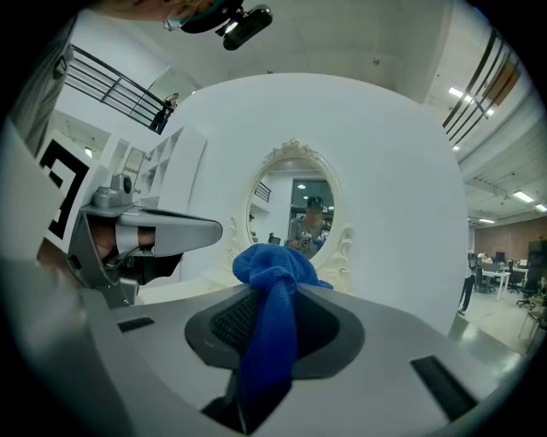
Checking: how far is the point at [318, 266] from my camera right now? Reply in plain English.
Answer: From the lens, the point at [318, 266] is about 19.9 inches away.
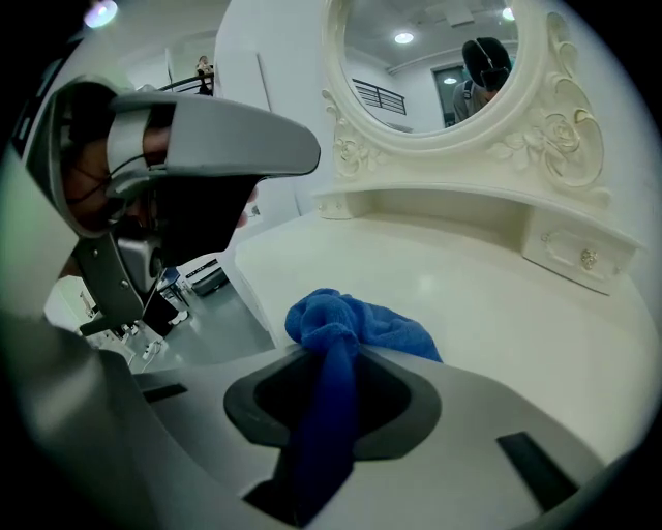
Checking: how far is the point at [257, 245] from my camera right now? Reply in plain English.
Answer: From the lens, the point at [257, 245] is about 17.8 inches away.
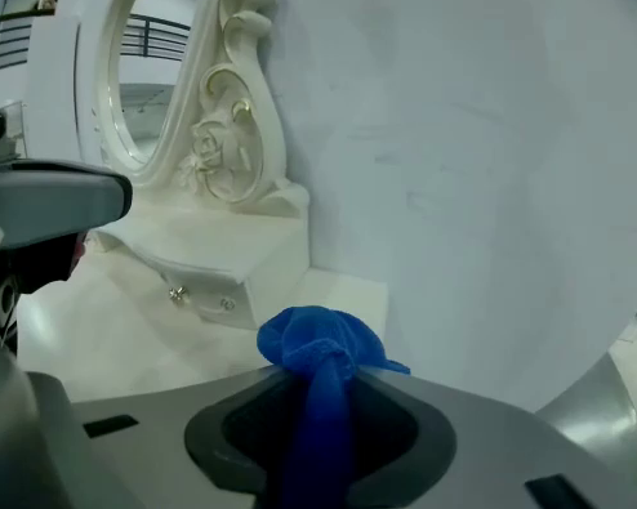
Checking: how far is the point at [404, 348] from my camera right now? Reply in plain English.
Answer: From the lens, the point at [404, 348] is about 11.9 inches away.
